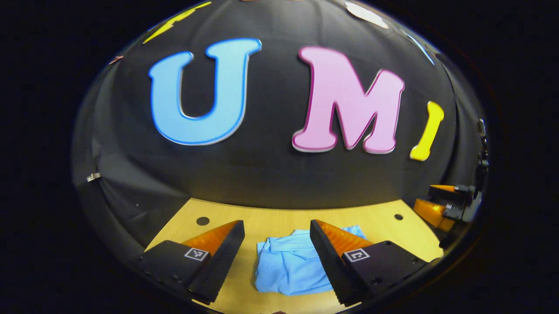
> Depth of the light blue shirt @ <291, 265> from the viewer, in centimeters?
The camera is 28.9 cm from the light blue shirt @ <291, 265>.
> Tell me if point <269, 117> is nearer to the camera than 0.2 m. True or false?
False.
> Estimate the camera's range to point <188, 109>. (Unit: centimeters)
Point <188, 109> sits about 27.5 cm away.
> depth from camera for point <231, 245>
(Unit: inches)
3.8 in, roughly.
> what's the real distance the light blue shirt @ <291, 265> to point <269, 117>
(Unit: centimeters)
It comes to 45.9 cm.
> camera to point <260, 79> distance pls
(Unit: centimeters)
Maybe 26.1 cm.
